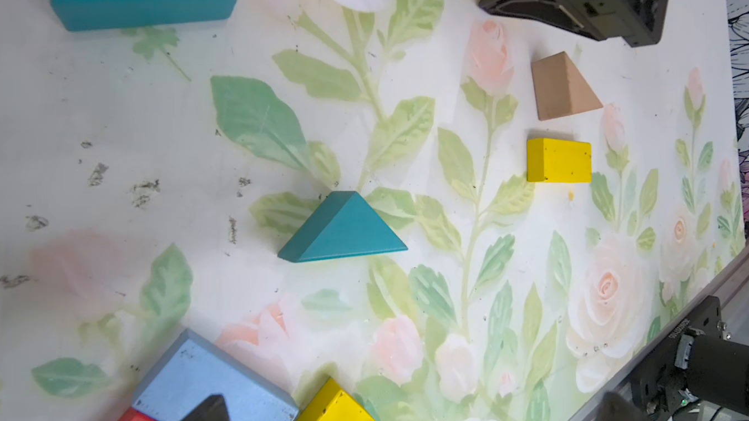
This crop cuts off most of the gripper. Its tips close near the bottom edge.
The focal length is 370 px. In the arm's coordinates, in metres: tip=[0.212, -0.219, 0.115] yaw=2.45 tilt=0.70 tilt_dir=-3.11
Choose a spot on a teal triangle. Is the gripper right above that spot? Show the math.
Teal triangle: pixel (345, 229)
Spot straight below the gripper: (300, 308)
Gap right in the image ≈ 0.014 m
Gap up in the image ≈ 0.038 m
Image right, in the arm's axes = (cos(yaw), sin(yaw)) = (cos(2.45), sin(2.45)) = (-0.770, 0.638)
Image up, in the arm's axes = (-sin(yaw), cos(yaw)) = (-0.638, -0.770)
Move = gap right · image right + gap up · image up = 0.014 · (-0.770, 0.638) + 0.038 · (-0.638, -0.770) = (-0.035, -0.020) m
New position = tip + move = (0.212, -0.219) + (-0.035, -0.020) = (0.177, -0.239) m
Length of the move = √((-0.035)² + (-0.020)²) = 0.040 m
Lined up (within 0.02 m)? 0.040 ≥ 0.02, so no
